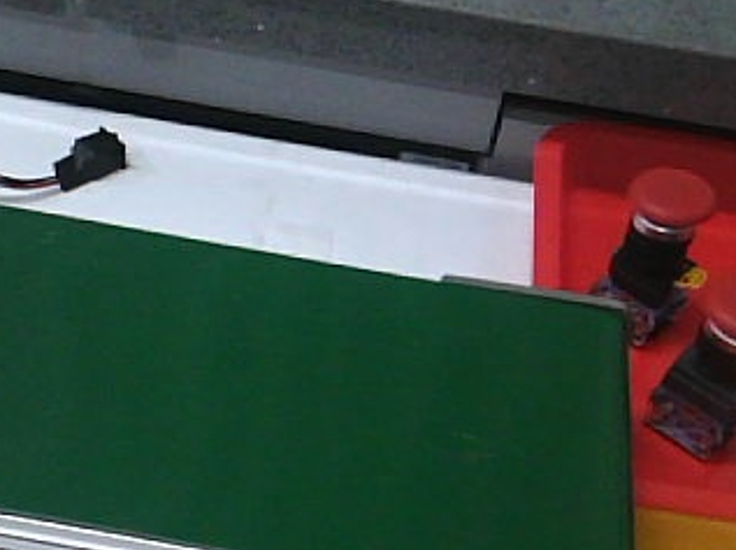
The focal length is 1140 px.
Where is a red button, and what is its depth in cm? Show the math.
Position in the image: (676, 198)
Edge pixels: (630, 198), (713, 198)
Size in the image = 713 − 630 = 83 px
Actual size ≈ 3.5 cm
Depth = focal length × actual size / size in the image = 1140 × 3.5 / 83 = 48.1 cm
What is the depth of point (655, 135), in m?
0.591
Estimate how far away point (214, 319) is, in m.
0.442
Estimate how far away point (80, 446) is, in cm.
39.8
